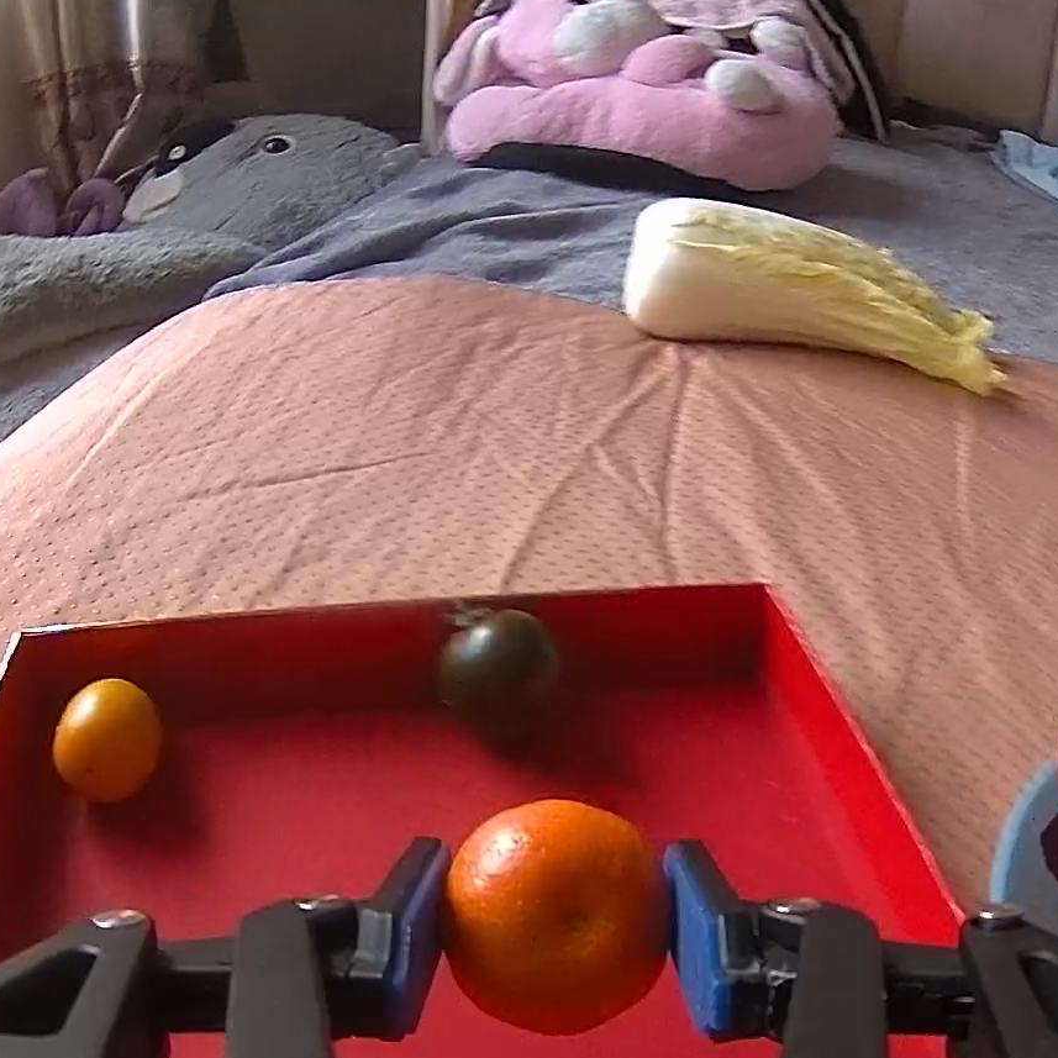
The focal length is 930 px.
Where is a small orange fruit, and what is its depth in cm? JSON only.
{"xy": [108, 740], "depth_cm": 23.2}
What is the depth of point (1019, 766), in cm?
28.0
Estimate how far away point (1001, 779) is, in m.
0.275
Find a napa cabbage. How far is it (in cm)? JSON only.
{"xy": [796, 293], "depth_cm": 47.4}
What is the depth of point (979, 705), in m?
0.299
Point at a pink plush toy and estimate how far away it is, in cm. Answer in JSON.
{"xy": [648, 70], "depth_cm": 73.4}
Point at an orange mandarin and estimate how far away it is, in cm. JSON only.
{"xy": [558, 916], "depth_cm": 13.0}
